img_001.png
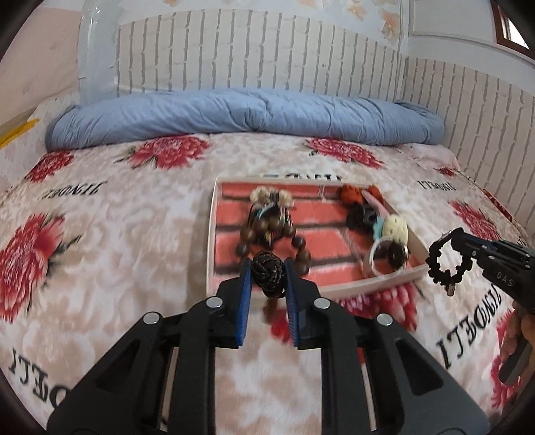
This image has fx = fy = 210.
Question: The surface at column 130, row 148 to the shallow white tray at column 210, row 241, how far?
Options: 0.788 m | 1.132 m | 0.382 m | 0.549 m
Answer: 0.549 m

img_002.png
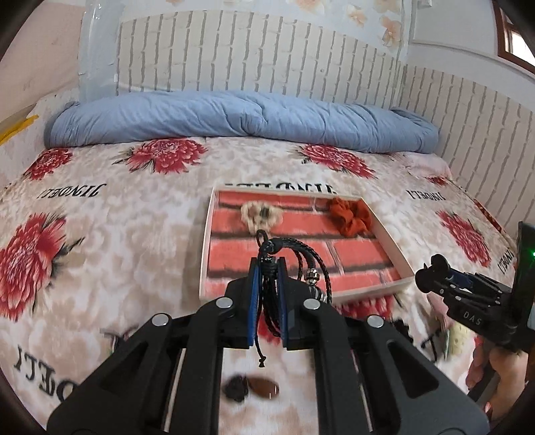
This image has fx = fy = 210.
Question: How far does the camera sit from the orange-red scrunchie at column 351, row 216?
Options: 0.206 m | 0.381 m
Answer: 0.381 m

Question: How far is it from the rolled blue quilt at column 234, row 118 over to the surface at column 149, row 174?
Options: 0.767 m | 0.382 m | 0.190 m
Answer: 0.382 m

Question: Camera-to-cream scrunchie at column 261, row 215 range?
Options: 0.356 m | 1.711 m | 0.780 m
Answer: 0.356 m

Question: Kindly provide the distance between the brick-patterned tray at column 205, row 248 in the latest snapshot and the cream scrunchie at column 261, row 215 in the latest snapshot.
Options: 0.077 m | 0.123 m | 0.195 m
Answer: 0.123 m

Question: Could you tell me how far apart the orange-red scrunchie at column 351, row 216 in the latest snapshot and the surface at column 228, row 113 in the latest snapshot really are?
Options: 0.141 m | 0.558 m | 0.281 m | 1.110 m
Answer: 0.558 m

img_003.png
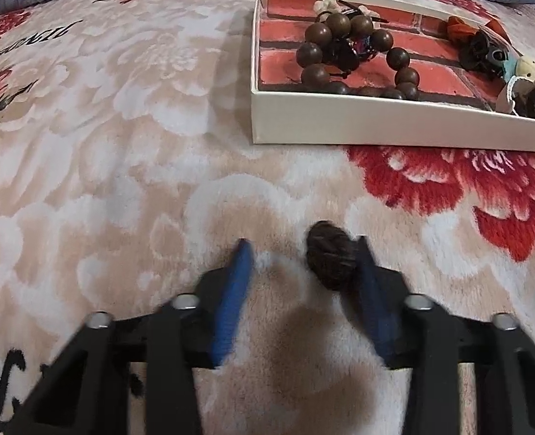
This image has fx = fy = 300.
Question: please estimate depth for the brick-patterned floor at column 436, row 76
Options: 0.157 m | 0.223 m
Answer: 0.223 m

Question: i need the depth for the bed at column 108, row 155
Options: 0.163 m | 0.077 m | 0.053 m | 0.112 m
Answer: 0.163 m

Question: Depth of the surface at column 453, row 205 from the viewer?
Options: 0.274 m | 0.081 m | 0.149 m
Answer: 0.149 m

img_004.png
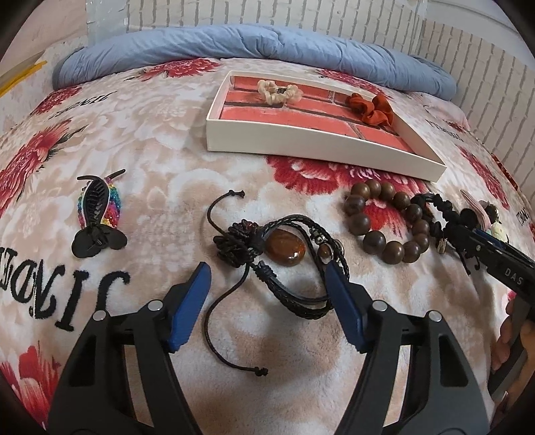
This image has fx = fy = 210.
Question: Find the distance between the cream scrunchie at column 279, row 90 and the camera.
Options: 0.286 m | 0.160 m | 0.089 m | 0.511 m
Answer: 0.286 m

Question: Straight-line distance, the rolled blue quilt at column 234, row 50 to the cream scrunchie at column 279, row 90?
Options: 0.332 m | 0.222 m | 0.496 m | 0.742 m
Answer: 0.496 m

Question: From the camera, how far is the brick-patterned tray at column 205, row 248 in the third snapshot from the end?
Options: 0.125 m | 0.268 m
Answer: 0.268 m

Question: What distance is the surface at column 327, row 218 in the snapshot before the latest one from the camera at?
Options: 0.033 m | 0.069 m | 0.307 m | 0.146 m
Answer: 0.146 m

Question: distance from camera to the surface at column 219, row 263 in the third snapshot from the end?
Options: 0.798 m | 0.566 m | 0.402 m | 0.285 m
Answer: 0.285 m

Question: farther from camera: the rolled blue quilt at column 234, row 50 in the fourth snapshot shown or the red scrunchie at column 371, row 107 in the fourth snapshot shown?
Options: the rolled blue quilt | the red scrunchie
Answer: the rolled blue quilt

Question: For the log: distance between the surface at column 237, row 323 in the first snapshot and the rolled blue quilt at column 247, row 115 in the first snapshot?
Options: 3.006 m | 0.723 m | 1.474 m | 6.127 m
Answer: 0.723 m

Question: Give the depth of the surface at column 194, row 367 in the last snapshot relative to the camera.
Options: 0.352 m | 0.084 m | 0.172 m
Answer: 0.084 m

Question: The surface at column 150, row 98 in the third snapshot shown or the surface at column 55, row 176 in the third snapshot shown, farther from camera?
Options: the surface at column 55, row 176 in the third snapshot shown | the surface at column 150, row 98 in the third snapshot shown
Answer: the surface at column 150, row 98 in the third snapshot shown

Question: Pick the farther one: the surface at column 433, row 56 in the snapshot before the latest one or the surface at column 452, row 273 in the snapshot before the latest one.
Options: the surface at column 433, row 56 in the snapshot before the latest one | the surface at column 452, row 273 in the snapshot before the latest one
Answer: the surface at column 433, row 56 in the snapshot before the latest one

